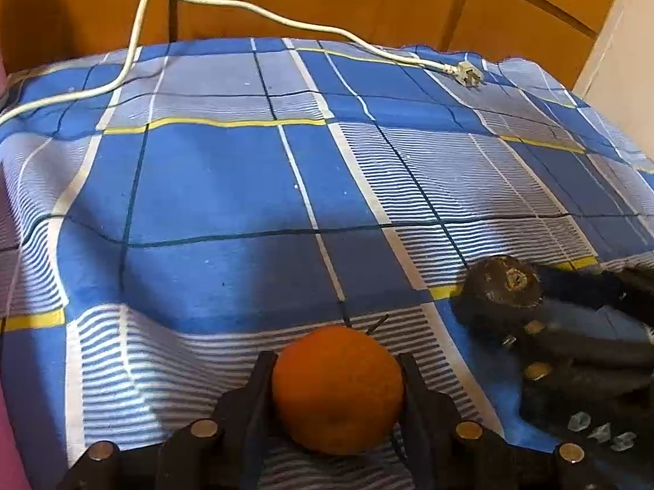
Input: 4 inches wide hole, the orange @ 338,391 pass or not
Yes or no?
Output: yes
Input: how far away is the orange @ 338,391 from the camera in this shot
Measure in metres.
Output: approximately 0.09 metres
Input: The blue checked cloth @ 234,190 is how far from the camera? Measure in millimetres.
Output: approximately 185 millimetres
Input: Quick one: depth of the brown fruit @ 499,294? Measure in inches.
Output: approximately 6 inches
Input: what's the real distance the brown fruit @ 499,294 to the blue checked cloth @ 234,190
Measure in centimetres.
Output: approximately 14 centimetres
